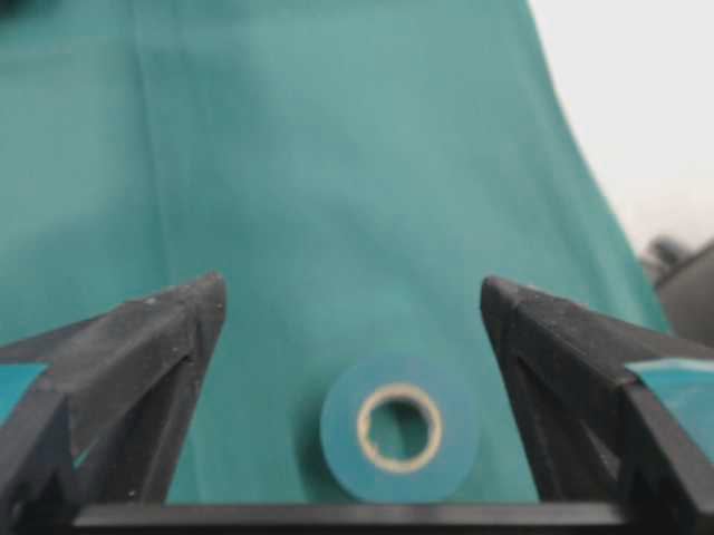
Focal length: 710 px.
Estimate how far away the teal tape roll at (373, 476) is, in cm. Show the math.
True size ≈ 7.1 cm
Edge pixels: (320, 430), (479, 430)
Size in the image = 479 - 320 = 159 px
Depth = focal length × true size / size in the image = 710 × 7.1 / 159 = 31.7 cm
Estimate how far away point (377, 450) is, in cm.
31.6
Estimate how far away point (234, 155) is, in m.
0.383
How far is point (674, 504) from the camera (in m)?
0.087
